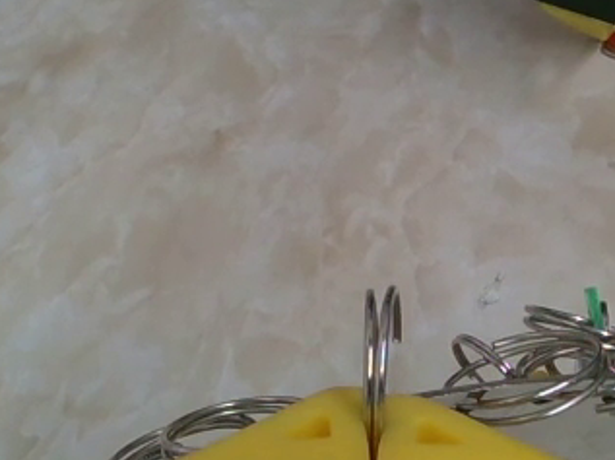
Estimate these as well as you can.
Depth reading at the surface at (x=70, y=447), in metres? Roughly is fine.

0.30

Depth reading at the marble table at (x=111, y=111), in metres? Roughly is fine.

0.40

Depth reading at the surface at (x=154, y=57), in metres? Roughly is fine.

0.42

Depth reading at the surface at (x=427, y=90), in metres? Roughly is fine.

0.35

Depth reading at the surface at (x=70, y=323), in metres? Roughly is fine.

0.33

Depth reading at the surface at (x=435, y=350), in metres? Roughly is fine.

0.28

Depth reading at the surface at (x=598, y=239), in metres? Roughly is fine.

0.28

